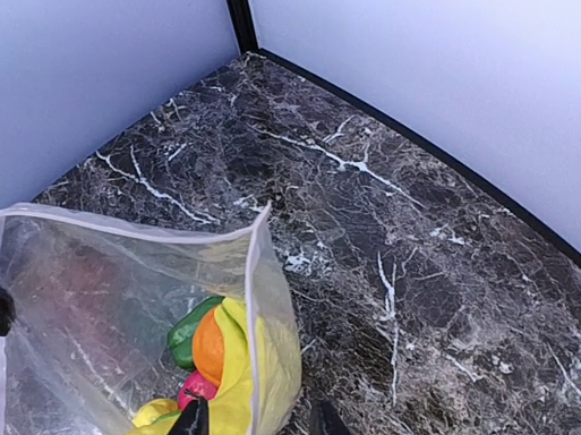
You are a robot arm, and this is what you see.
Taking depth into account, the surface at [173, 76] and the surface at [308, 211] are four hundred six millimetres apart.
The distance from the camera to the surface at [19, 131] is five hundred fourteen millimetres.
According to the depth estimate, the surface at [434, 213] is four hundred fifty-seven millimetres from the camera.
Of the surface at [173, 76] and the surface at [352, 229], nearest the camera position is the surface at [352, 229].
